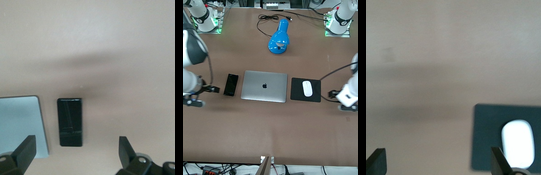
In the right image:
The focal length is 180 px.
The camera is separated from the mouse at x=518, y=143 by 14 inches.
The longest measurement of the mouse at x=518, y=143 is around 4 inches.
